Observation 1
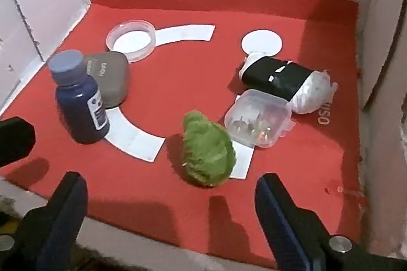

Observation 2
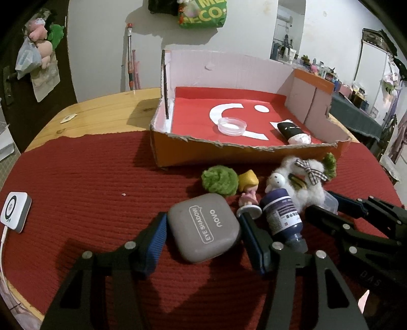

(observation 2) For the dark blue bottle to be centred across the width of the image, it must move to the left.
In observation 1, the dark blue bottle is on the left.
